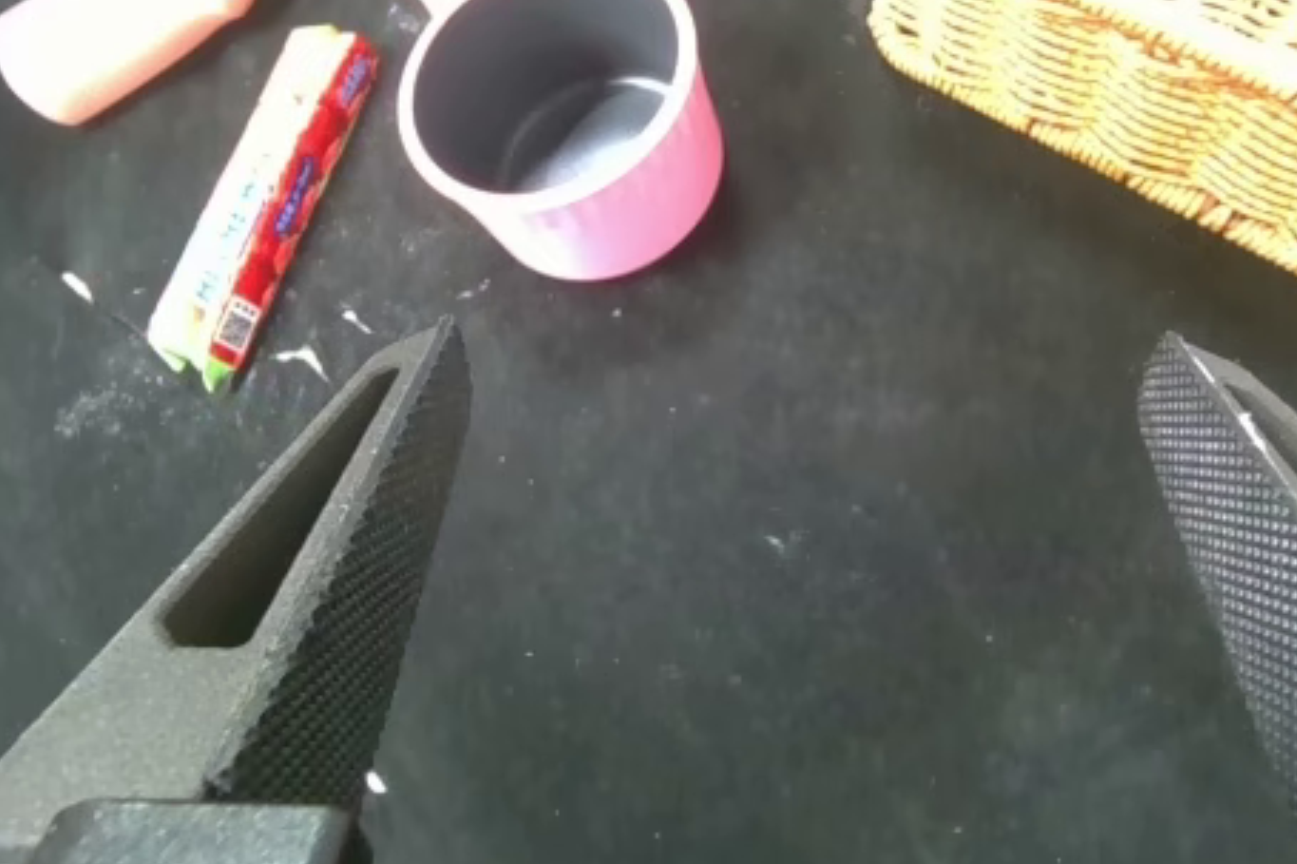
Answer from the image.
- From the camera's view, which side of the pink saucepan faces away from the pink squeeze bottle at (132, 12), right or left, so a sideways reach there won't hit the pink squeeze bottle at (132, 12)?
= right
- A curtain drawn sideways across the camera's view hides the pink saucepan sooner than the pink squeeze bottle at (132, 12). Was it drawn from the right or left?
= right
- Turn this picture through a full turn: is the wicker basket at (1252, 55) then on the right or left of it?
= right
